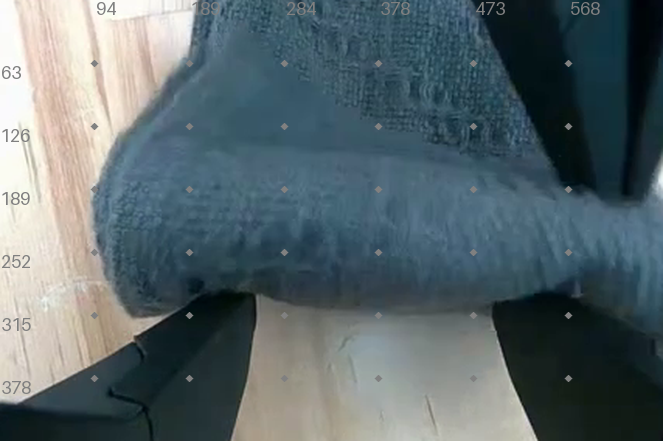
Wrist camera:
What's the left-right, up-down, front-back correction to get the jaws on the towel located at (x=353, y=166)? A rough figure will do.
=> 7 mm to the left; 30 mm up; 1 mm back
